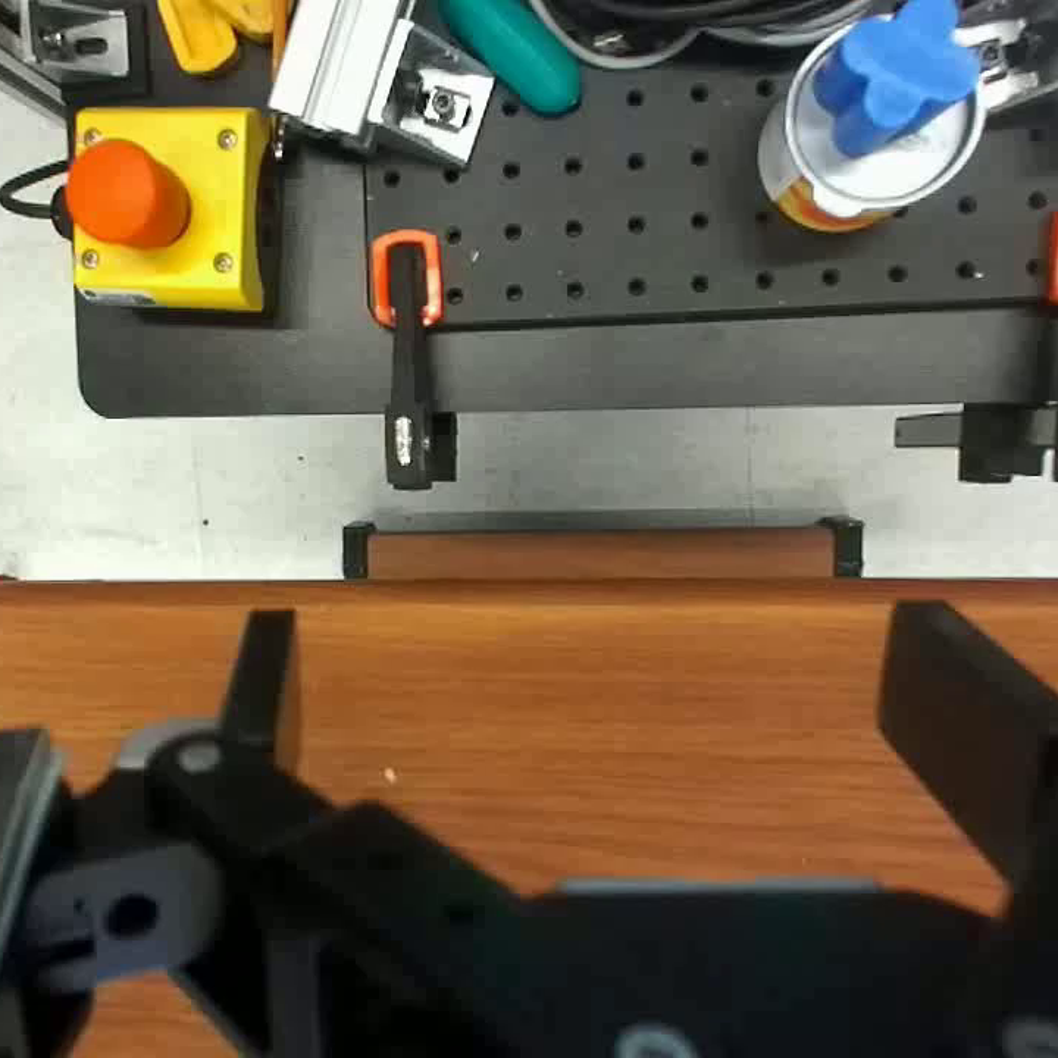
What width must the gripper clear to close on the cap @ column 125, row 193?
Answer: About 4.6 centimetres across.
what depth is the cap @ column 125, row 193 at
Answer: Looks like 41.2 centimetres.
